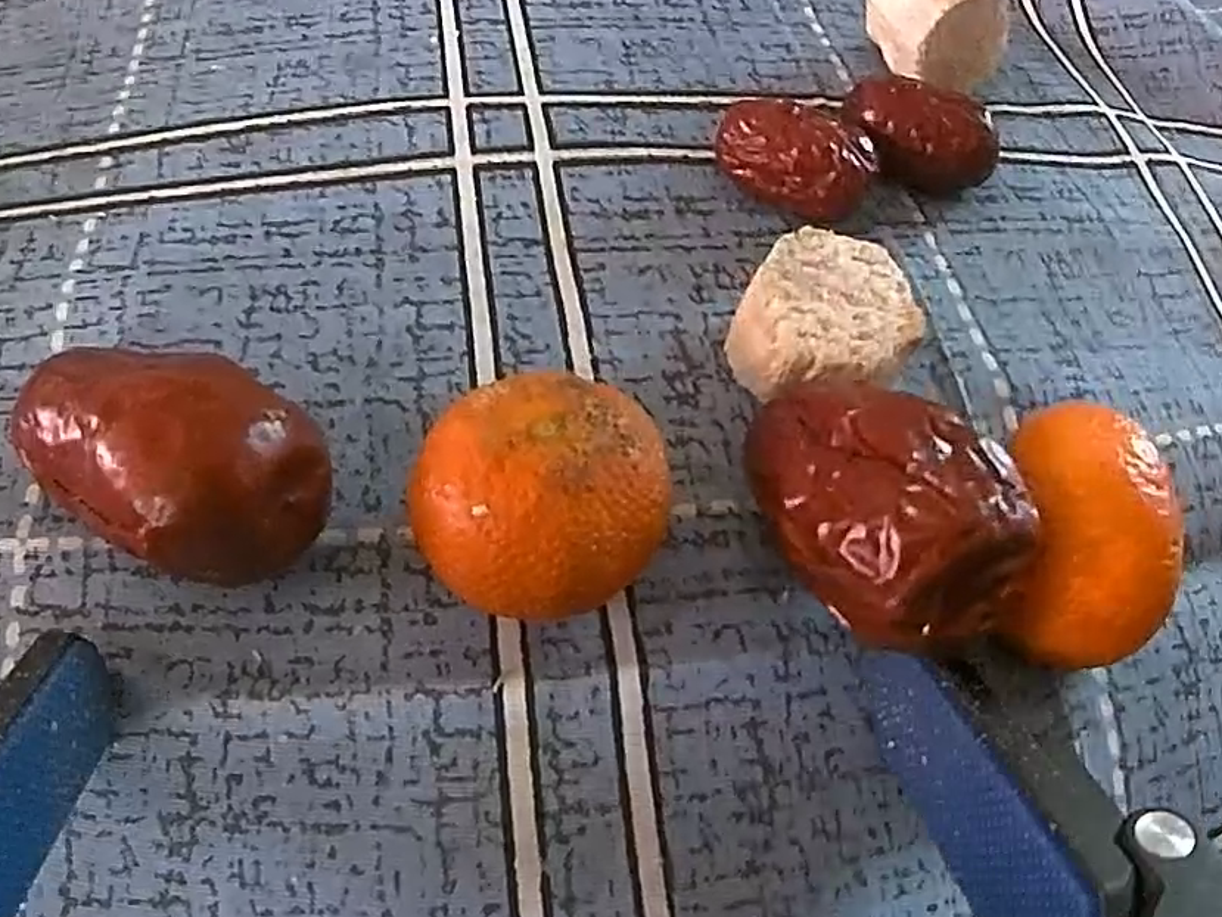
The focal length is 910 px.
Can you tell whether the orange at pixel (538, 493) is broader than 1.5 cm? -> Yep
